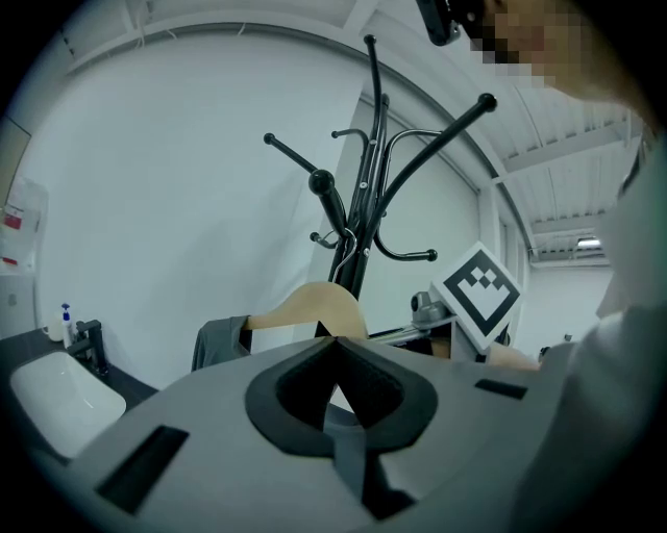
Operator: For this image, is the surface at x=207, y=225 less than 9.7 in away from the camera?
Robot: Nope
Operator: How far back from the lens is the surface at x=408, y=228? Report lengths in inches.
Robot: The surface at x=408, y=228 sits about 33.5 in away.
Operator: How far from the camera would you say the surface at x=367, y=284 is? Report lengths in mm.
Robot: 746 mm or so.
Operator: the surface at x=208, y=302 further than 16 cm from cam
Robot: Yep
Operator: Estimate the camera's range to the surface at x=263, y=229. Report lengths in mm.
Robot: Estimated at 440 mm.
